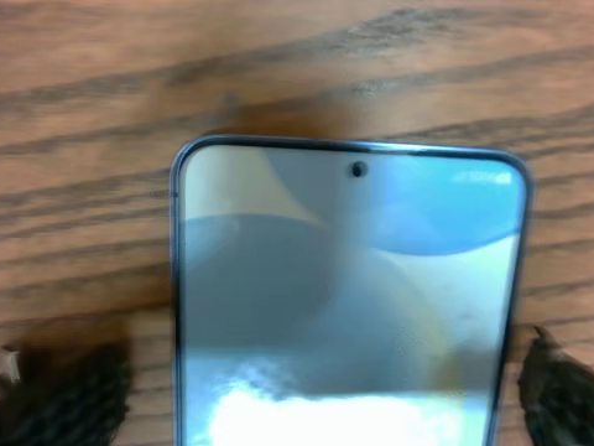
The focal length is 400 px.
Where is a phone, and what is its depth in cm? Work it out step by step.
Pixel: (344, 273)
Opposite edges: (173, 290), (515, 290)
Apparent span = 515 - 173 = 342 px
Physical span ≈ 8.3 cm
Distance from the camera = focal length · physical span / apparent span = 400 · 8.3 / 342 = 9.7 cm
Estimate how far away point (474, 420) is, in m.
0.105
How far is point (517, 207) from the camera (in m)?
0.094
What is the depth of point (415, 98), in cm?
9.0
